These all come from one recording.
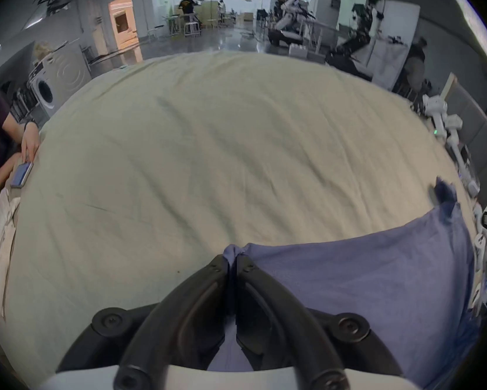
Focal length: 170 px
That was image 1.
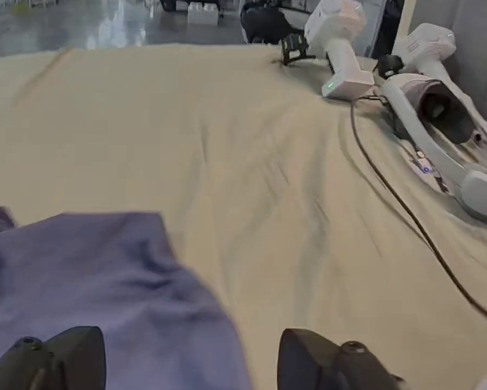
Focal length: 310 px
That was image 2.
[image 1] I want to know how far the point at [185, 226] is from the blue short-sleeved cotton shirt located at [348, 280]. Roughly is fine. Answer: 17 cm
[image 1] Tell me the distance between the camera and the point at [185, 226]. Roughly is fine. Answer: 15 cm
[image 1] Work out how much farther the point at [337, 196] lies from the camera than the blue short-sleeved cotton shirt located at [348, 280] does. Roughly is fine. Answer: 4 cm
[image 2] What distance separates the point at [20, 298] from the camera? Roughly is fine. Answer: 16 cm
